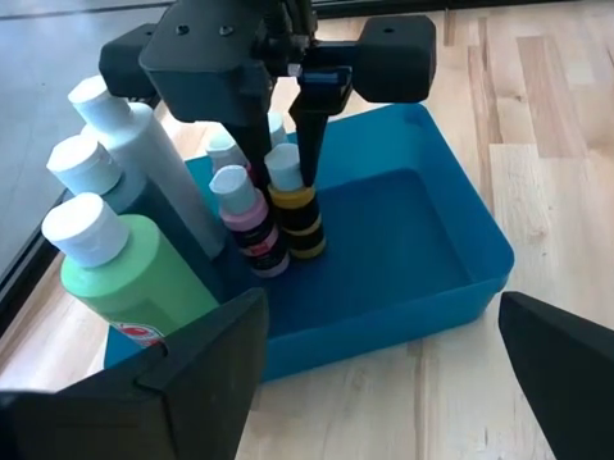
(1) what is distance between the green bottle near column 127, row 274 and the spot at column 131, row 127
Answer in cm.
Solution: The straight-line distance between the green bottle near column 127, row 274 and the spot at column 131, row 127 is 11 cm.
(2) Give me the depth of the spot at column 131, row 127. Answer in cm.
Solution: The spot at column 131, row 127 is at a depth of 27 cm.
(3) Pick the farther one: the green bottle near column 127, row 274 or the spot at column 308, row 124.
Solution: Between the green bottle near column 127, row 274 and the spot at column 308, row 124, the greater distance from the camera belongs to the spot at column 308, row 124.
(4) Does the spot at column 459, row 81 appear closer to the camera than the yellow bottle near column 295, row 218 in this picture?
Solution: nope
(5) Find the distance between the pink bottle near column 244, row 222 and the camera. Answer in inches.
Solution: The pink bottle near column 244, row 222 sits 12 in from the camera.
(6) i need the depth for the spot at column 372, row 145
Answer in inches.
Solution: The spot at column 372, row 145 has a depth from the camera of 15 in.
